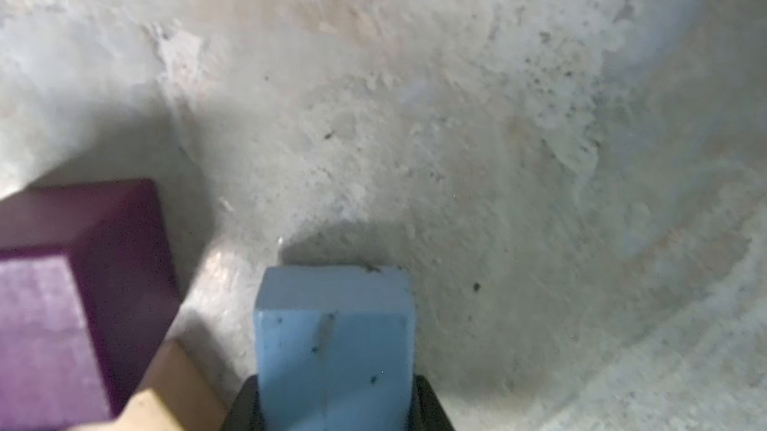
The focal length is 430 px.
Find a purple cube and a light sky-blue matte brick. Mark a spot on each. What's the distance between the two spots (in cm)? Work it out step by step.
Purple cube: at (36, 299), depth ≈ 6.0 cm
Light sky-blue matte brick: at (334, 315), depth ≈ 7.4 cm
Offset in the image plane ≈ 4.3 cm
Depth offset = 7.4 - 6.0 = 1.4 cm
Distance = sqrt(offset in the image plane^2 + depth offset^2) = sqrt(4.3^2 + 1.4^2) = 4.5 cm
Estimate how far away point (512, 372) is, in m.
0.100
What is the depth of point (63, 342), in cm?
6.2
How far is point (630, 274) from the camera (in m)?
0.093
